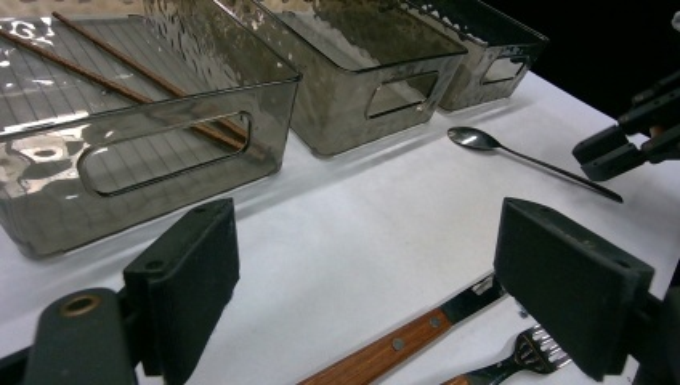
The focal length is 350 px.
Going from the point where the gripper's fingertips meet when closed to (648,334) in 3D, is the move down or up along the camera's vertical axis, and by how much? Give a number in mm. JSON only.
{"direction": "down", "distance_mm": 17}

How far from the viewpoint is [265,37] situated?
0.267 metres

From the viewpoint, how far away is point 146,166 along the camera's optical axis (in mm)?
223

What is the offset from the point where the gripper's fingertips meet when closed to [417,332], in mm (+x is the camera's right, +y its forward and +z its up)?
(31, 69, -66)

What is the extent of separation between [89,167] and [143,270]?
191 millimetres

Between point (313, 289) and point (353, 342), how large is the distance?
0.035m

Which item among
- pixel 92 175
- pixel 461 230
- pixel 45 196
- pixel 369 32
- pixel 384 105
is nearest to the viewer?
pixel 45 196

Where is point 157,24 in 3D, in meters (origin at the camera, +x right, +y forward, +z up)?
(-0.176, 0.335, 0.163)

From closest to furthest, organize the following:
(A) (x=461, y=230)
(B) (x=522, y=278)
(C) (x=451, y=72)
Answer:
(B) (x=522, y=278)
(A) (x=461, y=230)
(C) (x=451, y=72)

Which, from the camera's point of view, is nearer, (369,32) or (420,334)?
(420,334)

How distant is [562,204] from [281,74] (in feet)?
0.896

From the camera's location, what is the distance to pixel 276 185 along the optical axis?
0.244 meters

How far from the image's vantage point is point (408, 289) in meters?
0.211

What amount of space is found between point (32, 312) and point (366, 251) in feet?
0.555

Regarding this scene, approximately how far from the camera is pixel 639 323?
6.3 centimetres

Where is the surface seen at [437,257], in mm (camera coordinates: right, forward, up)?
(66, 235, -44)

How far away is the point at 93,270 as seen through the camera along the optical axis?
172 millimetres

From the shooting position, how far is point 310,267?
0.673 ft

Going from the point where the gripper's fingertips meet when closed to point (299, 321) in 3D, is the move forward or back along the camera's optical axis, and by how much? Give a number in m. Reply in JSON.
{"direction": "forward", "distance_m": 0.067}

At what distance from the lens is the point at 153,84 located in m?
0.281

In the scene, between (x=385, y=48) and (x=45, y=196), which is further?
(x=385, y=48)

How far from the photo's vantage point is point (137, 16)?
0.350 meters

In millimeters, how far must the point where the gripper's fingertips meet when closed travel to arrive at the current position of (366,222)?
129

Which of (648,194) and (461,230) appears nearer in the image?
(461,230)

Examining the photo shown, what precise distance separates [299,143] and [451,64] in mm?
148

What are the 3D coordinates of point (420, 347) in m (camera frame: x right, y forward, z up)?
(0.042, 0.182, -0.081)

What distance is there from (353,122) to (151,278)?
0.713 ft
